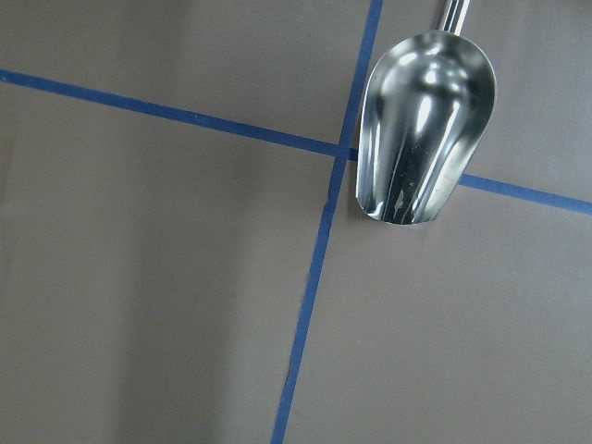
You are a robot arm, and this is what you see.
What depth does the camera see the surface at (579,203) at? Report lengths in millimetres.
360 mm
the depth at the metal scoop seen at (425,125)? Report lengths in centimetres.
32.1 cm
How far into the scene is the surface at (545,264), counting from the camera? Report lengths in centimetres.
36.1 cm
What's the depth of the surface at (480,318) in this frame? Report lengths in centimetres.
36.1 cm
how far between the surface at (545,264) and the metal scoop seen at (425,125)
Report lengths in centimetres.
16.2 cm
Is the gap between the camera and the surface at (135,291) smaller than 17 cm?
nope
